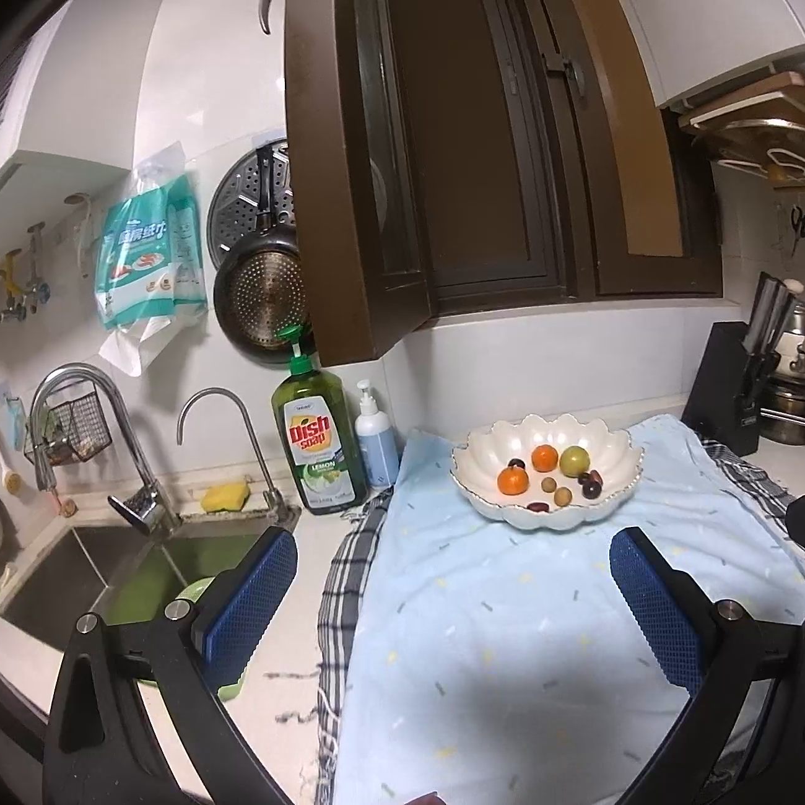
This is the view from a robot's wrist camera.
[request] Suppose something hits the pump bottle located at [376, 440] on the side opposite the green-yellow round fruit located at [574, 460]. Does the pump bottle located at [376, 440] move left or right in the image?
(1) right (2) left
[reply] 1
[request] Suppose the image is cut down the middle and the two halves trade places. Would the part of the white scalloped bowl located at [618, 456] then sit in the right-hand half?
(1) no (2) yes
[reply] 1
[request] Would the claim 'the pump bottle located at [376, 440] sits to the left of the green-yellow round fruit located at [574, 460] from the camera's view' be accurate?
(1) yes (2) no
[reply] 1
